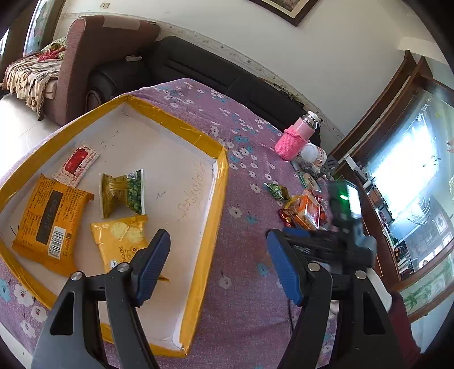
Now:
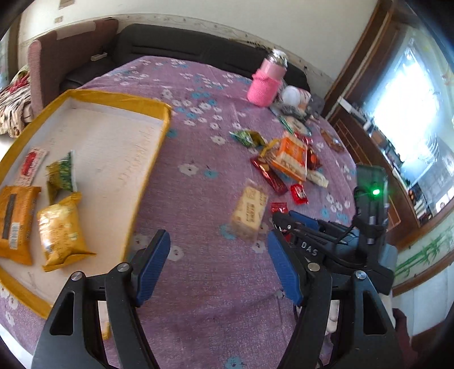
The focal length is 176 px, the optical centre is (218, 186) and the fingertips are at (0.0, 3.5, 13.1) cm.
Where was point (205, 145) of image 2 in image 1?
[246, 191]
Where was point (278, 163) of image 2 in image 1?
[300, 218]
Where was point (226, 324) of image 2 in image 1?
[256, 340]
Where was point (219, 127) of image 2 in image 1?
[255, 176]
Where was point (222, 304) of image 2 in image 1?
[257, 324]
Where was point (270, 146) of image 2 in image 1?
[292, 201]
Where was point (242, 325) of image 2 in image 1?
[266, 341]
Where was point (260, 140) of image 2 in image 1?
[287, 195]
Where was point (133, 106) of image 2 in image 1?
[189, 137]
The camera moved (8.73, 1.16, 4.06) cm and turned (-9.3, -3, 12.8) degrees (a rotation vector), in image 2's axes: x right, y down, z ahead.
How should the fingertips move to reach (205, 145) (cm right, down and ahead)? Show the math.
Match in image 1: (246, 191)
Lens distortion: small
Without the rotation = (246, 191) rotated by (9.3, 3, -12.8) degrees = (253, 155)
Disparity in x = 253 - 205 = 48 px
Pixels from centre = 253 - 218 = 35 px
Depth = (focal length * move right - pixels from centre * move ahead) / disparity = (176 * 8.73 - 35 * 4.06) / 48 = (1536.48 - 142.1) / 48 = 1394.38 / 48 = 29.0 cm
Right of the camera = (x - centre x) * depth / focal length = (205 - 218) * 29.0 / 176 = -2.1 cm
Down from the camera = (y - centre y) * depth / focal length = (145 - 186) * 29.0 / 176 = -6.8 cm
Offset = (right, down, depth) - fingertips = (-2.1, -6.8, 29.0) - (0.0, 3.5, 13.1) = (-2.1, -10.3, 15.9) cm
Between the fingers? no
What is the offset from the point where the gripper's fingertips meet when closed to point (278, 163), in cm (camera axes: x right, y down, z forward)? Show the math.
Match in image 1: (300, 218)
Lens distortion: too large to triangulate
Depth ≈ 27.6 cm
Right of the camera ≈ 9.9 cm
Down from the camera ≈ -3.8 cm
Offset = (right, down, depth) - fingertips = (9.9, -3.8, 27.6) - (0.0, 3.5, 13.1) = (9.9, -7.3, 14.5) cm
Between the fingers? no
